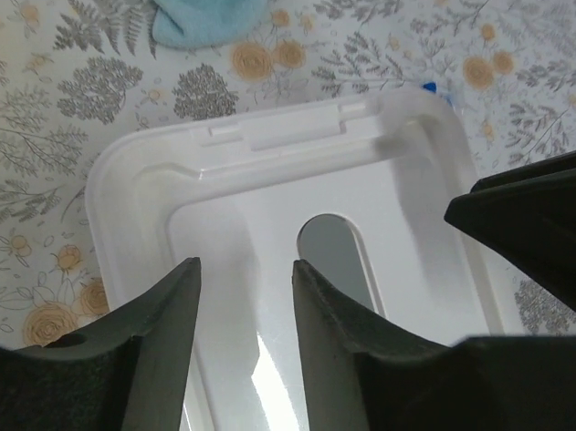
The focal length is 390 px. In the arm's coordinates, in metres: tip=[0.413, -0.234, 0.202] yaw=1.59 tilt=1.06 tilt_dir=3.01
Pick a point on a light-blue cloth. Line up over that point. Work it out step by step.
Light-blue cloth: at (201, 20)
Going straight down, the gripper lands at: (228, 269)
Gap right in the picture ≈ -0.001 m
Gap up in the picture ≈ 0.219 m
Picture right, in the arm's axes = (cos(yaw), sin(yaw)) = (cos(1.59), sin(1.59)) = (-0.019, 1.000)
Picture up, in the arm's axes = (-sin(yaw), cos(yaw)) = (-1.000, -0.019)
Move = gap right · picture right + gap up · picture up = -0.001 · (-0.019, 1.000) + 0.219 · (-1.000, -0.019) = (-0.219, -0.005) m
New position = tip + move = (0.413, -0.234) + (-0.219, -0.005) = (0.194, -0.239) m
Length of the move = √((-0.219)² + (-0.005)²) = 0.219 m
Already lined up (within 0.02 m)? 0.219 ≥ 0.02, so no
